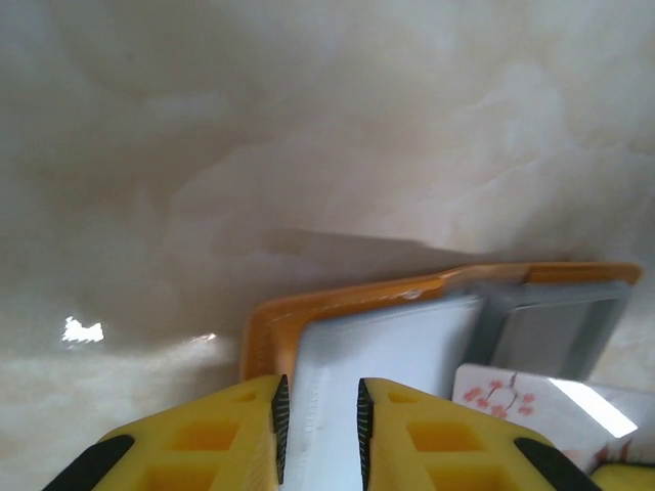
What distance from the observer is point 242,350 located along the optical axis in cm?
10.8

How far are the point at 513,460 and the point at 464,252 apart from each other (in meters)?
0.076

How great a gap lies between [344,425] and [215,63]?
0.107 metres

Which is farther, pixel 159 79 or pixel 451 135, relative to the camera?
pixel 451 135

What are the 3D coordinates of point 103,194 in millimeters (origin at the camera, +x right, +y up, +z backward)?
(-43, 11, -79)

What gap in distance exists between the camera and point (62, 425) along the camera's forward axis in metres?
0.096

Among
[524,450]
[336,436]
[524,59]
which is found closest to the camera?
[524,450]

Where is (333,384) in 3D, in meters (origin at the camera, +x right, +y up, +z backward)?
(0.004, -0.039, -0.117)

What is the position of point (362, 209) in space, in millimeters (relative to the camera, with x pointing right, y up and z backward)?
(11, 10, -105)

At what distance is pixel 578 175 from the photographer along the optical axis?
5.23 inches

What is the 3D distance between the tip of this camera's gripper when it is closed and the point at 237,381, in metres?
0.030

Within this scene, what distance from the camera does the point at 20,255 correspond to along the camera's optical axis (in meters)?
0.078

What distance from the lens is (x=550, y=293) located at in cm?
13.1

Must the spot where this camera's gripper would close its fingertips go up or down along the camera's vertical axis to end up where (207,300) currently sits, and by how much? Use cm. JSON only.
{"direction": "up", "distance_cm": 2.2}

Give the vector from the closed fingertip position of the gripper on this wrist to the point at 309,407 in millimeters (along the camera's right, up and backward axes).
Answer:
(-4, -12, -24)

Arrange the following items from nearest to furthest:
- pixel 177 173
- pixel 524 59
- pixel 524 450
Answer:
pixel 524 450 < pixel 177 173 < pixel 524 59

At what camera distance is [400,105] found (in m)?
0.097

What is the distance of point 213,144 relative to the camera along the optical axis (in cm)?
8.3

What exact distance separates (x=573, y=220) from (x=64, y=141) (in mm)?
153

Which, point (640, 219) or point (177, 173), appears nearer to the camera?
point (177, 173)

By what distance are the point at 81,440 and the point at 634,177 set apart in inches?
7.66

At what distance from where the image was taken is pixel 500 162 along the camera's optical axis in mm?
117

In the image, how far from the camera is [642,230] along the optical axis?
0.162 meters

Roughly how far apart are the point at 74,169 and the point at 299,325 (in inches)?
2.47

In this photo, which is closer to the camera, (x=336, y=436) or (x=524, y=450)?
(x=524, y=450)

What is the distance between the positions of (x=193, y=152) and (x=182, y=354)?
0.051 meters

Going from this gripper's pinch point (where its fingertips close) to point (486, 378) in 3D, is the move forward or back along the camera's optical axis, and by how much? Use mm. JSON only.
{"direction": "forward", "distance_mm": 24}
